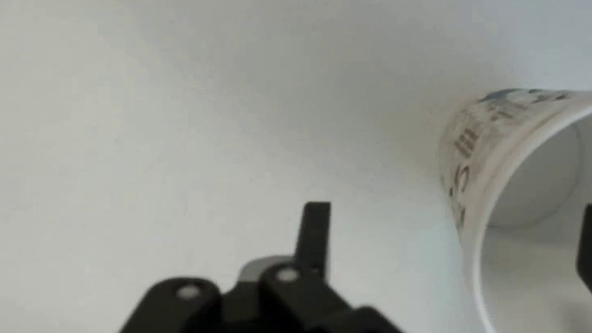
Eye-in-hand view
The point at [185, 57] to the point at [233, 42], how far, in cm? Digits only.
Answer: 2.2
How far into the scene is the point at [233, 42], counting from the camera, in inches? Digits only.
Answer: 10.2
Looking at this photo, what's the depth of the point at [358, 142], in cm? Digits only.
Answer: 26.6
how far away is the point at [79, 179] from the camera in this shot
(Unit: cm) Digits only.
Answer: 27.9
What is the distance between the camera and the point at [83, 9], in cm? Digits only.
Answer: 25.9
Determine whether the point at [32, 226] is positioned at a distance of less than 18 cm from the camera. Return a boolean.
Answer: false
